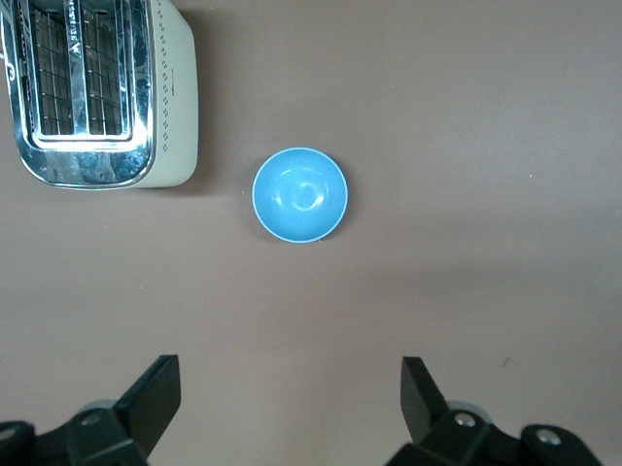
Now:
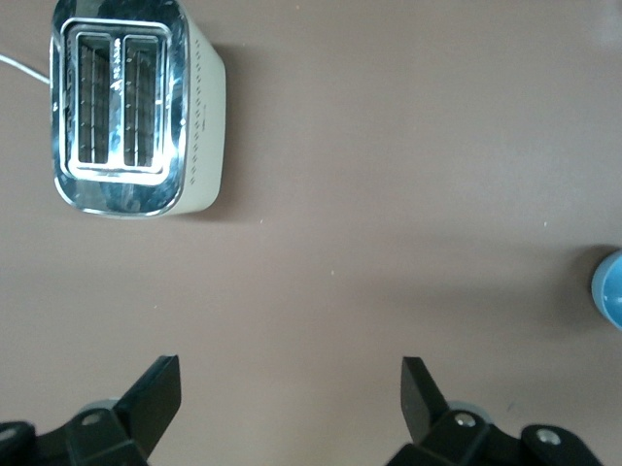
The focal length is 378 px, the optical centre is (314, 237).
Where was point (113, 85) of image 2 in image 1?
[71, 49]
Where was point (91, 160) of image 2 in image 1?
[57, 132]
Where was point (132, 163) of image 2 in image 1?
[100, 132]
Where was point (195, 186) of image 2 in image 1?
[169, 154]
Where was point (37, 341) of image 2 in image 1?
[23, 330]
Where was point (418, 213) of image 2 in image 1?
[402, 173]
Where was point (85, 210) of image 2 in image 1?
[55, 184]
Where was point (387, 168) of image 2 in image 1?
[367, 129]
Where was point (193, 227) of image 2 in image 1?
[174, 203]
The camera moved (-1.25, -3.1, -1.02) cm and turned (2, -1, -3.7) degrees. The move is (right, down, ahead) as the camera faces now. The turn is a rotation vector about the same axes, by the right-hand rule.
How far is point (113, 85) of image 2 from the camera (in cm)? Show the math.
Same point in image 1: (71, 49)
Lens distortion: small
Corrected for the turn = (71, 49) rotated by (-2, 1, 3.7) degrees = (96, 53)
Shift in y = 53 - 85 = -32 px
Pixels from centre = 53 - 237 = -184 px
Depth = (focal length * move down - pixels from centre * move ahead) / shift = (378 * (-3.1) - (-184) * (-1.02)) / (-32) = (-1171.8 - 187.68) / (-32) = -1359.48 / (-32) = 42.5 cm
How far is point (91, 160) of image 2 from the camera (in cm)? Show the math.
Same point in image 1: (57, 132)
Lens distortion: small
Corrected for the turn = (57, 132) rotated by (-2, 1, 3.7) degrees = (76, 131)
Shift in y = 131 - 160 = -29 px
Pixels from centre = 131 - 237 = -106 px
Depth = (focal length * move down - pixels from centre * move ahead) / shift = (378 * (-3.1) - (-106) * (-1.02)) / (-29) = (-1171.8 - 108.12) / (-29) = -1279.92 / (-29) = 44.1 cm
